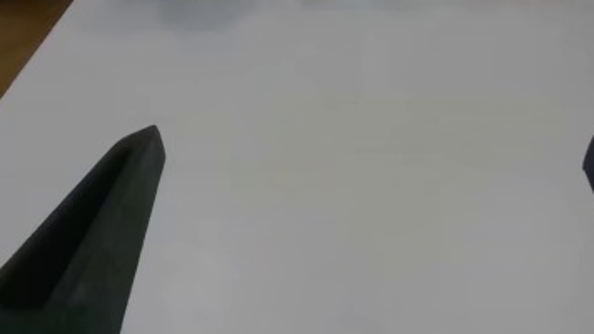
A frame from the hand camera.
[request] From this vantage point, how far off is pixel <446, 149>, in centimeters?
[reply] I'd estimate 32.8 cm.
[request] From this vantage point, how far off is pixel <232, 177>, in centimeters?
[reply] I'd estimate 32.4 cm.
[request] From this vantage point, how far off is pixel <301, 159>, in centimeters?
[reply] I'd estimate 33.1 cm.
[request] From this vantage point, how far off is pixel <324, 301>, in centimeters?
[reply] I'd estimate 25.8 cm.
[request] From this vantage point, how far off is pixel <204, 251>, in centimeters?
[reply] I'd estimate 28.5 cm.
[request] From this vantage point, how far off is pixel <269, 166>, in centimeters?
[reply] I'd estimate 32.9 cm.
